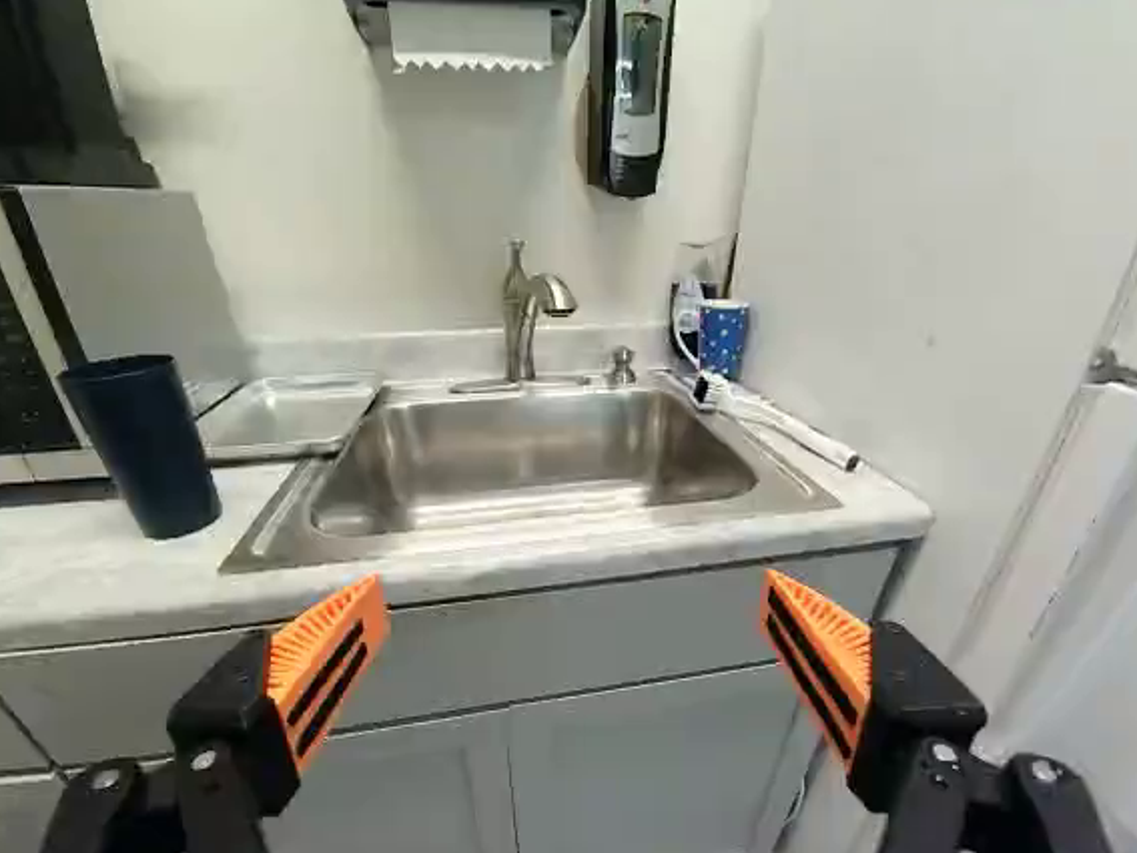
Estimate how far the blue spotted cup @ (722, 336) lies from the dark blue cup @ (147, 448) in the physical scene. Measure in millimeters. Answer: approx. 752 mm
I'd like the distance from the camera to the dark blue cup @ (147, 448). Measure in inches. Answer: approx. 15.8 in
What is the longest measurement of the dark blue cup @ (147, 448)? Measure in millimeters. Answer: approx. 174 mm
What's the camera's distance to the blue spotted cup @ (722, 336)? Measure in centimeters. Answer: approx. 77.7 cm
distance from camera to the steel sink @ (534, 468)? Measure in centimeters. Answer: approx. 83.1 cm
